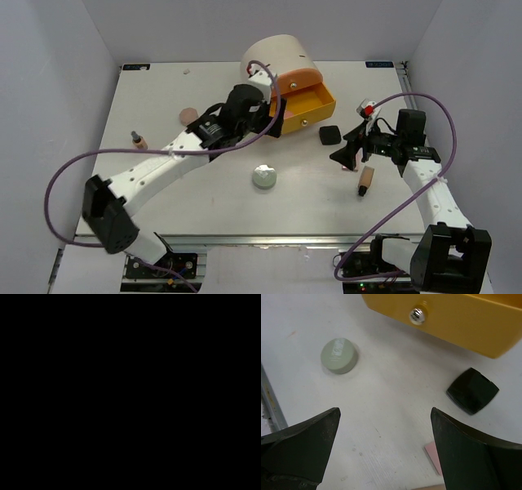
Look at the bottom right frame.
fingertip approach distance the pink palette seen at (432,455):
0.8 centimeters
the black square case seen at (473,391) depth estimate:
27.3 centimeters
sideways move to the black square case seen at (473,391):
14.6 centimeters to the right
